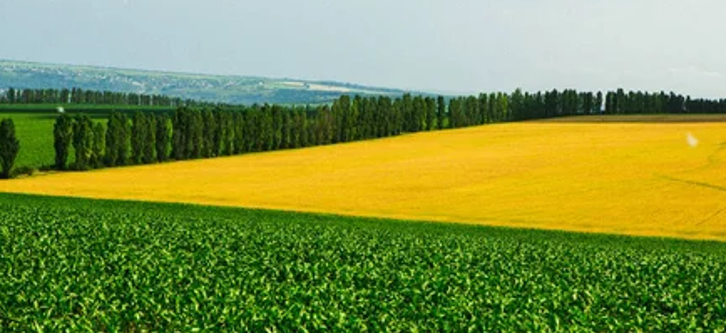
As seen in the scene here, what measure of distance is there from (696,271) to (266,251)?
1472 centimetres

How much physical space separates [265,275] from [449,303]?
6178mm

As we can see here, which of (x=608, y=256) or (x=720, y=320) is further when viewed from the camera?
(x=608, y=256)

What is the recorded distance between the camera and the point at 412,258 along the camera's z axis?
27749 mm

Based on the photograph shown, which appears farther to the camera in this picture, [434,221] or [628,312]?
[434,221]

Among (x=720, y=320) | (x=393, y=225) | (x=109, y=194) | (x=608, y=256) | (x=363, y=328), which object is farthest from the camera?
(x=109, y=194)

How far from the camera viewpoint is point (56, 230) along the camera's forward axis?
32.1m

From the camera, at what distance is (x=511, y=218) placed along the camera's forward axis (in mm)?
53277

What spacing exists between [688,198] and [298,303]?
48.4m

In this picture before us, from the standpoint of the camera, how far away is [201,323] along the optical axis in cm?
1485

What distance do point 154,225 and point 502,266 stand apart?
1714 cm

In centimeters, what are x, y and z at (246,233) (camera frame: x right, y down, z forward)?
(-488, 280, 3419)

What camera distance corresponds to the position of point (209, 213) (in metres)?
49.5

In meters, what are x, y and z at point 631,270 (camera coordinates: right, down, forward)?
(9.13, 3.53, 27.65)

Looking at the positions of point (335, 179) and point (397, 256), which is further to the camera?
point (335, 179)

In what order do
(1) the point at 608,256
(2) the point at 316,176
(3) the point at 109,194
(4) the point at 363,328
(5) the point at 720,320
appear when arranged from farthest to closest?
(2) the point at 316,176
(3) the point at 109,194
(1) the point at 608,256
(5) the point at 720,320
(4) the point at 363,328

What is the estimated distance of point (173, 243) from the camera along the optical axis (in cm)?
2937

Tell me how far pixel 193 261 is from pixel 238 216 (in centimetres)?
2393

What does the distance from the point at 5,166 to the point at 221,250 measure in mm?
56677

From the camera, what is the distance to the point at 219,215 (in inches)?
1906

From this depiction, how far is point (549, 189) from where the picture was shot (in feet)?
208

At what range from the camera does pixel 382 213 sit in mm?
55248

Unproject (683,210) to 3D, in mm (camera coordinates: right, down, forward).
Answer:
(21537, 2923, 54511)
